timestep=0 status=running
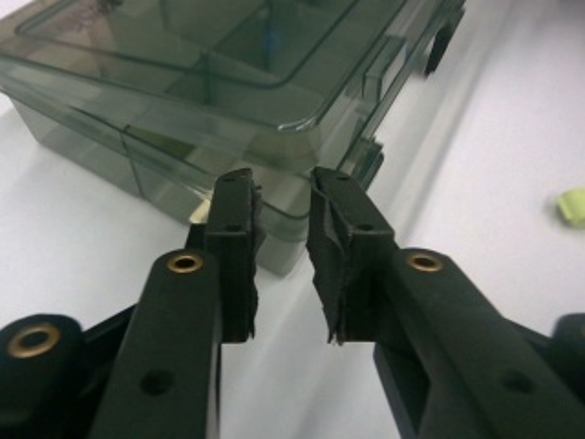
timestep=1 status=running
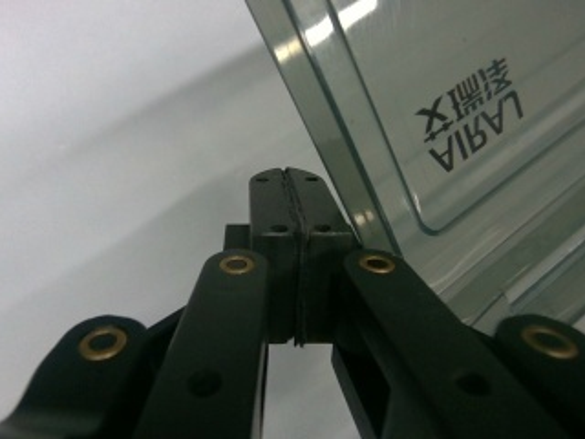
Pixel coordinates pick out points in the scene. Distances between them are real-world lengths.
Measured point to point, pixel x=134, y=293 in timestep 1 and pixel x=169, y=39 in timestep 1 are 9 cm apart.
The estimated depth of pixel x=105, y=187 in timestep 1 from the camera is 12 cm.
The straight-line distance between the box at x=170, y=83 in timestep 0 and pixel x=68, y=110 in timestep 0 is 4 cm.
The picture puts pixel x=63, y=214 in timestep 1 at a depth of 11 cm.
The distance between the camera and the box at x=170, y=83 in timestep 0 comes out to 13 cm.
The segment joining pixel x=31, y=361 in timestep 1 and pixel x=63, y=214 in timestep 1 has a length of 4 cm.
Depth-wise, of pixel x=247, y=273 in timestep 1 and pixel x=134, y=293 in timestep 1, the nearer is pixel x=247, y=273 in timestep 1.
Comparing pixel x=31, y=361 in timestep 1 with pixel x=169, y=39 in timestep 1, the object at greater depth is pixel x=169, y=39 in timestep 1.
